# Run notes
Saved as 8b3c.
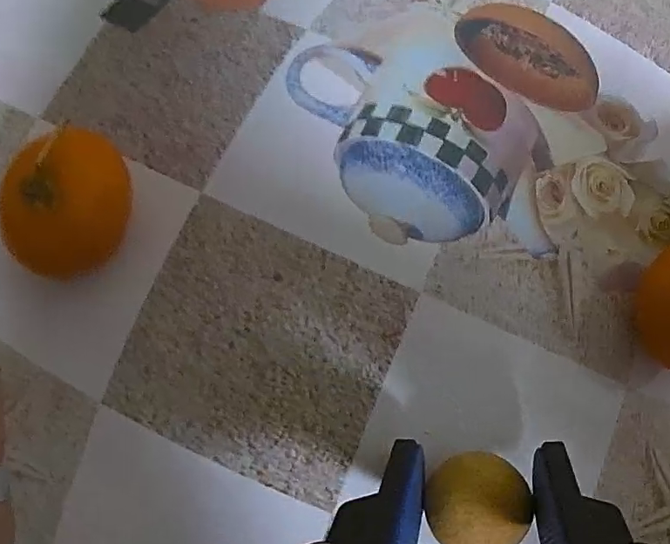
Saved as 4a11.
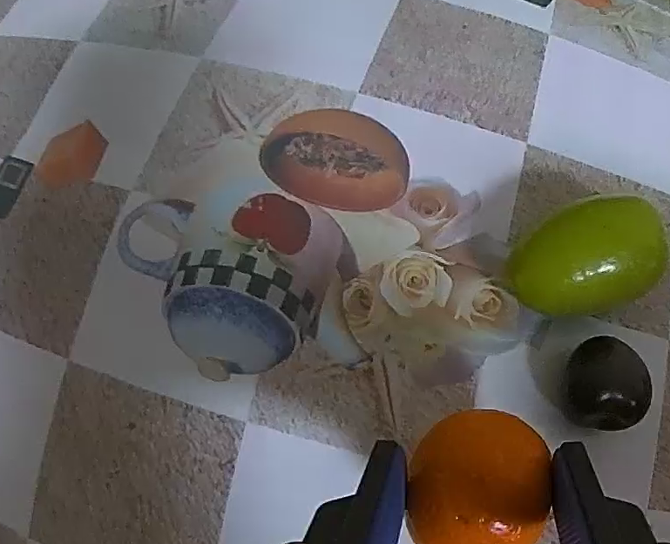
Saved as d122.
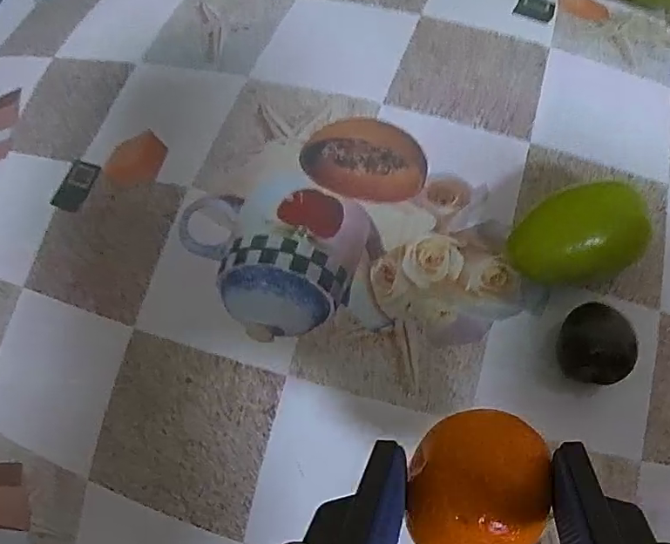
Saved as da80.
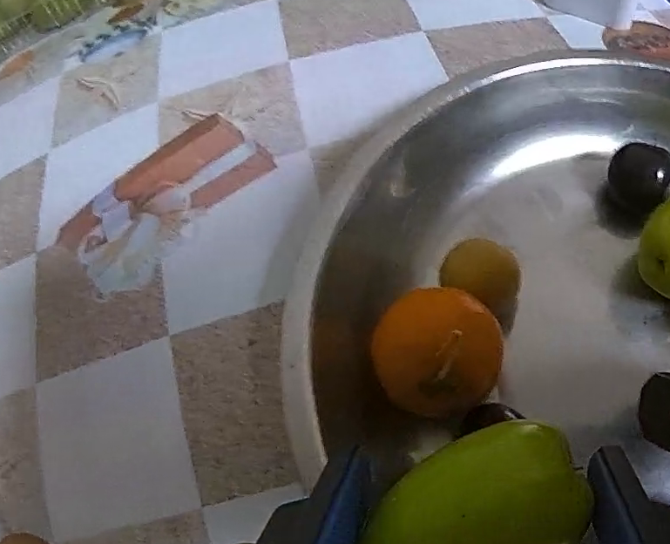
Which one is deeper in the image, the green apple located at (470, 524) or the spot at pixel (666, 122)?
the spot at pixel (666, 122)
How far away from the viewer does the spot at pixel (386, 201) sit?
about 17.1 centimeters
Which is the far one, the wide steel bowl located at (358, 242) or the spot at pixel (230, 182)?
the spot at pixel (230, 182)
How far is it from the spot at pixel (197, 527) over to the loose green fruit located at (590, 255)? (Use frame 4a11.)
about 14.1 centimeters
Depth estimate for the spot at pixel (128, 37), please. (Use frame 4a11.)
about 20.7 centimeters
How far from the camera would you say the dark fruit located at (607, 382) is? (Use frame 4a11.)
about 13.5 centimeters
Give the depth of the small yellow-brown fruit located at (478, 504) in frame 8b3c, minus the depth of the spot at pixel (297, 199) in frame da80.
-10.5 centimeters
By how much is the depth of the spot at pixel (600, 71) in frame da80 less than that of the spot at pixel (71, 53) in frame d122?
8.8 centimeters
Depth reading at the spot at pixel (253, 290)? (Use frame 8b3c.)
about 13.7 centimeters
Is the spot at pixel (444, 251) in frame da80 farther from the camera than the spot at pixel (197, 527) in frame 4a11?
yes
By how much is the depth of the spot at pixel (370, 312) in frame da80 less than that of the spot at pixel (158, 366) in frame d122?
2.9 centimeters
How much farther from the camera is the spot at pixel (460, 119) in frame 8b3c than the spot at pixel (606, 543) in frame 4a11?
8.4 centimeters
